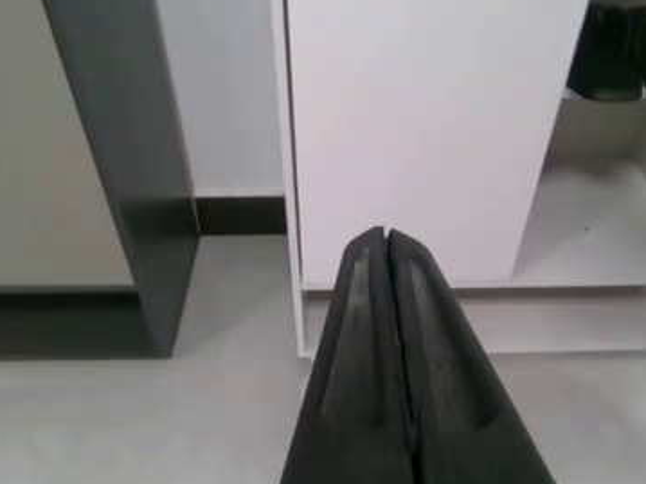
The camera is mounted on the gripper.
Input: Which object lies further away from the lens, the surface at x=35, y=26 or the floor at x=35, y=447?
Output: the floor at x=35, y=447
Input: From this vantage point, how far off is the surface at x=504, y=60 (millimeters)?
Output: 505 millimeters
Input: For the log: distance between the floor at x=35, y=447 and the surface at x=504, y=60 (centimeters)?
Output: 65.7 centimeters
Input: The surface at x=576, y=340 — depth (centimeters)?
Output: 73.9 centimeters
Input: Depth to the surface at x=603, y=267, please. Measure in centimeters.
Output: 68.8 centimeters
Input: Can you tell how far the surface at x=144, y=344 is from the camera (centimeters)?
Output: 76.1 centimeters
